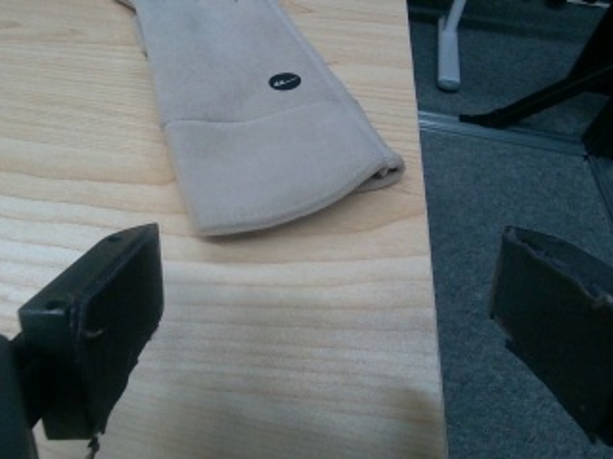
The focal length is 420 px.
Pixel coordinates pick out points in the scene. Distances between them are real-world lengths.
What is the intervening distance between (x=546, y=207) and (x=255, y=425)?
114.8cm

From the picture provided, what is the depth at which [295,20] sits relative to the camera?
0.846 ft

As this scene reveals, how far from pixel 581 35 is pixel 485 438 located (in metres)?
1.753

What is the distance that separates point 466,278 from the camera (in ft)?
3.009

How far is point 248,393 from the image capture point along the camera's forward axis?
111mm

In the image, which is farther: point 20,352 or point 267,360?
point 267,360

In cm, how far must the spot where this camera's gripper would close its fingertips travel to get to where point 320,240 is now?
3.5

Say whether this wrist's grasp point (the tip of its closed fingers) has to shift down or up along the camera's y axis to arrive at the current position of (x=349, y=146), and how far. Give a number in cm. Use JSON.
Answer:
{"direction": "up", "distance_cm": 3.9}

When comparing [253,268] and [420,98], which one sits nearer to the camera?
[253,268]

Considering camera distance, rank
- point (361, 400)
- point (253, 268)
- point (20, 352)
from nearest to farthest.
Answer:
point (20, 352)
point (361, 400)
point (253, 268)

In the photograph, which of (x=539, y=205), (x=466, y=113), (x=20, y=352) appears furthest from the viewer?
(x=466, y=113)

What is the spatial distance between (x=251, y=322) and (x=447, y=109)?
1.318m

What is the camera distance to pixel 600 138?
3.899 feet

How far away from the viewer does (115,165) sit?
0.162 metres

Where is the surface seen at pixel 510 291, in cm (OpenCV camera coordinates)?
(4.3, 1.3, 8.9)

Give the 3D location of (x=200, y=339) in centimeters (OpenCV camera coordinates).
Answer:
(-3.1, 3.2, 12.0)

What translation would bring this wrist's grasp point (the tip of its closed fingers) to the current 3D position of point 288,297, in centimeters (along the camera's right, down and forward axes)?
(-0.9, 1.5, 1.9)

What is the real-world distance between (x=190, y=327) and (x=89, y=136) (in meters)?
0.103

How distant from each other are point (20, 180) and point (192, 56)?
0.090 m

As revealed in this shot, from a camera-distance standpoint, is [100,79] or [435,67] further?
[435,67]

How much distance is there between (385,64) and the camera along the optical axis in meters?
0.232

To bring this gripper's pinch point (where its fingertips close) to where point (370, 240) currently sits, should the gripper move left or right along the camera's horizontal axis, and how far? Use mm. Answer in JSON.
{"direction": "right", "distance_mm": 20}

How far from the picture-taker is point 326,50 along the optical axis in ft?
0.773

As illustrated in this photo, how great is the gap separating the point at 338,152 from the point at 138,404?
0.107m

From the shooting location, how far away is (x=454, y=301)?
87.9 cm

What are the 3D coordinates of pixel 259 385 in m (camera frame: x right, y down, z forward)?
(-0.013, 0.043, 0.113)

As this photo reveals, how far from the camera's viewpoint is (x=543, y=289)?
3.16 inches
